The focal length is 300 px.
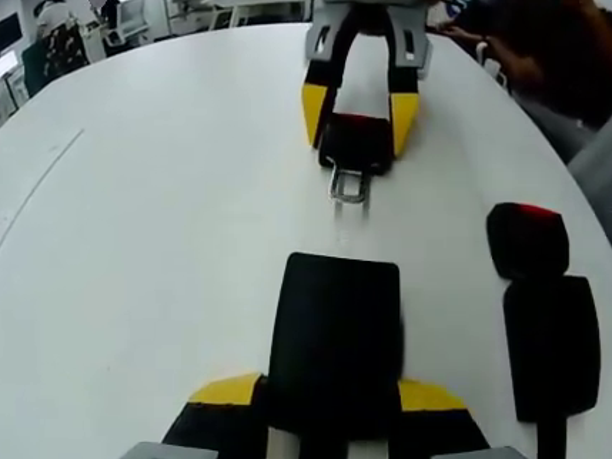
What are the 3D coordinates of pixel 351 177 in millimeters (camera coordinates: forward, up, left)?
(204, 36, -31)

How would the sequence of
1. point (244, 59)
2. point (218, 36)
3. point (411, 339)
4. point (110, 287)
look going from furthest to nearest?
point (218, 36) → point (244, 59) → point (110, 287) → point (411, 339)

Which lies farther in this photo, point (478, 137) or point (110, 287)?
point (478, 137)

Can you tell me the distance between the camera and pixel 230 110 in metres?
0.283

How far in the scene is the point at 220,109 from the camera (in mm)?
286

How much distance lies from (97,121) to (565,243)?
493 mm

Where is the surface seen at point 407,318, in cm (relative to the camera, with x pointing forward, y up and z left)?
(13.9, -4.4, -5.0)

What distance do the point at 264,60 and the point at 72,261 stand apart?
35.6 cm

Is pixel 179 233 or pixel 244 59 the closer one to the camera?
pixel 179 233

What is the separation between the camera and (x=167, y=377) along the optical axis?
12.4 centimetres

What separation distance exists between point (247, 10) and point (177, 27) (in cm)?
231.7

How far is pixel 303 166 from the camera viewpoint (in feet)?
0.714

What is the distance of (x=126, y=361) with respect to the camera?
0.128 metres

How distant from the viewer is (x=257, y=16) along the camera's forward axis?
5.502 ft

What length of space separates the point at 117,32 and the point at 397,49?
379.0 centimetres

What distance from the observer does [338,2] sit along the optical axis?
0.191 m

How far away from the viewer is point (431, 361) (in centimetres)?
12.4

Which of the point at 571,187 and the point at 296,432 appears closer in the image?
the point at 296,432

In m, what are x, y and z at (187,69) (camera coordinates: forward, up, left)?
(0.393, 0.247, 0.185)

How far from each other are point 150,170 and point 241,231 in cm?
11.6

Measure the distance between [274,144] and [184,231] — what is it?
0.102 meters

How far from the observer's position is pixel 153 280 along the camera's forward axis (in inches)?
6.31

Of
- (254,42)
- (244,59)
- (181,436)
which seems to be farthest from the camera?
(254,42)
